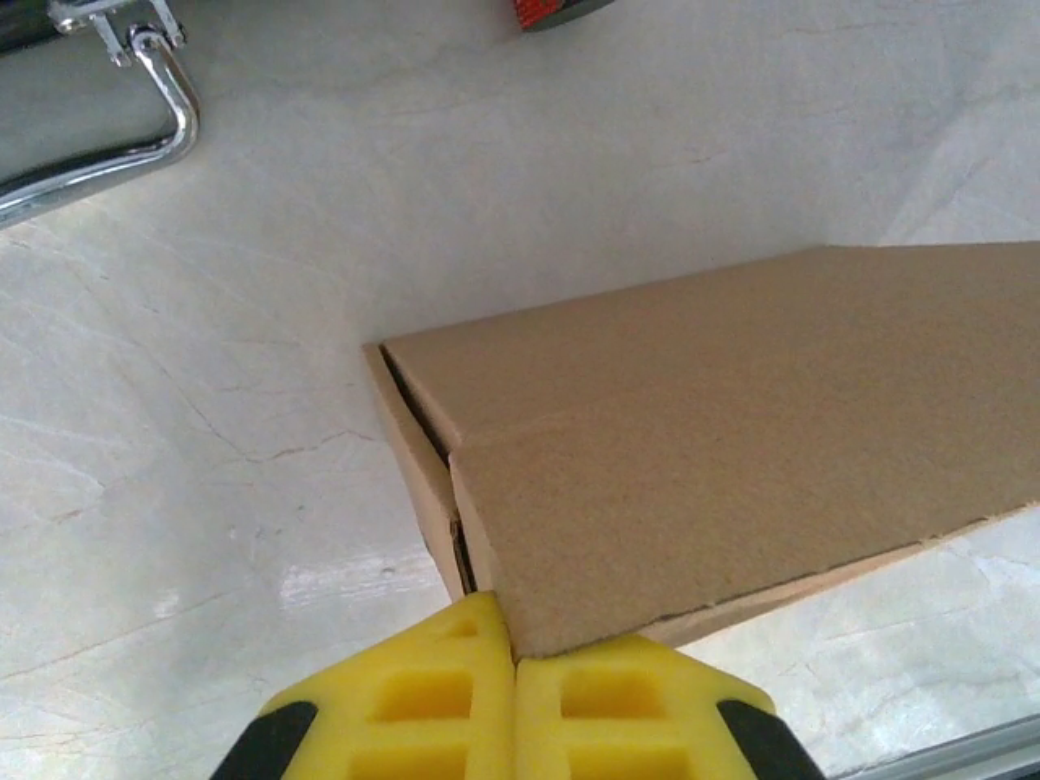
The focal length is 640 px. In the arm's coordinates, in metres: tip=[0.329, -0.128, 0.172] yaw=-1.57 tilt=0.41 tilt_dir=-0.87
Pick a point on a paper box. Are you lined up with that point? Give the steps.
Paper box: pixel (715, 441)
Going straight down, the gripper lands at: (472, 564)
Gap right in the picture ≈ 0.036 m
Gap up in the picture ≈ 0.024 m
Picture right, in the arm's axes = (cos(yaw), sin(yaw)) = (cos(-1.57), sin(-1.57)) = (0.001, -1.000)
Picture up, in the arm's axes = (-sin(yaw), cos(yaw)) = (1.000, 0.001)
Move = gap right × picture right + gap up × picture up = 0.036 × (0.001, -1.000) + 0.024 × (1.000, 0.001) = (0.024, -0.036) m
Goal = tip + move = (0.329, -0.128) + (0.024, -0.036) = (0.353, -0.164) m
Length of the move = √(0.024² + (-0.036)²) = 0.043 m
Lined up (within 0.02 m)? 0.043 ≥ 0.02, so no
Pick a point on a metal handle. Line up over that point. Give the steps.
Metal handle: pixel (122, 155)
Going straight down, the gripper lands at: (472, 564)
Gap right in the picture ≈ -0.074 m
Gap up in the picture ≈ 0.086 m
Picture right, in the arm's axes = (cos(yaw), sin(yaw)) = (cos(-1.57), sin(-1.57)) = (0.001, -1.000)
Picture up, in the arm's axes = (-sin(yaw), cos(yaw)) = (1.000, 0.001)
Move = gap right × picture right + gap up × picture up = -0.074 × (0.001, -1.000) + 0.086 × (1.000, 0.001) = (0.086, 0.074) m
Goal = tip + move = (0.329, -0.128) + (0.086, 0.074) = (0.415, -0.054) m
Length of the move = √(0.086² + 0.074²) = 0.113 m
Lined up before the move (within 0.02 m)? 0.113 ≥ 0.02, so no
